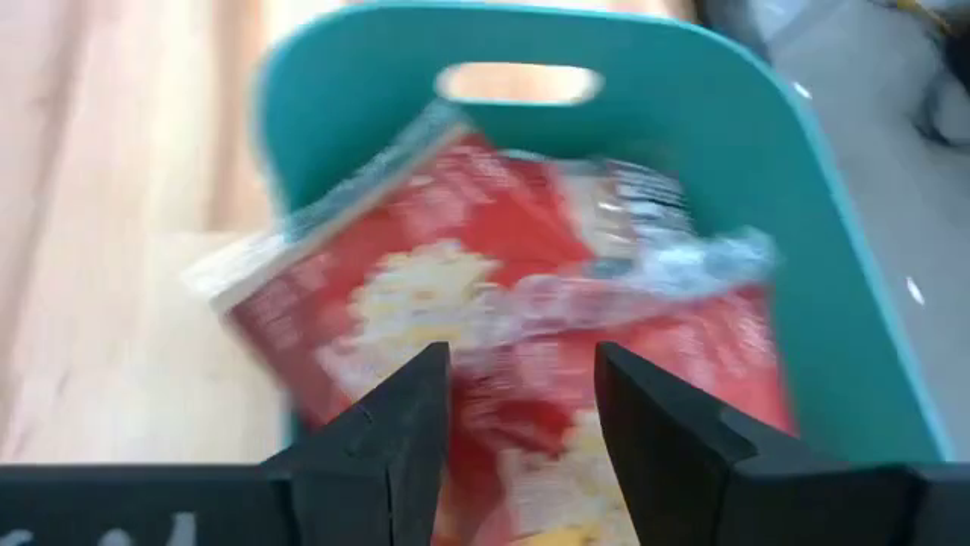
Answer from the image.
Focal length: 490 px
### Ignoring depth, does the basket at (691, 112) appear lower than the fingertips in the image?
No.

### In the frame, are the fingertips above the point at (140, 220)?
No.

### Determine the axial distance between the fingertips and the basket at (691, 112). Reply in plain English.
0.107 m or so.

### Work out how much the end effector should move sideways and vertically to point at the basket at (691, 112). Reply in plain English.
Translate 0.073 m to the right and 0.048 m up.

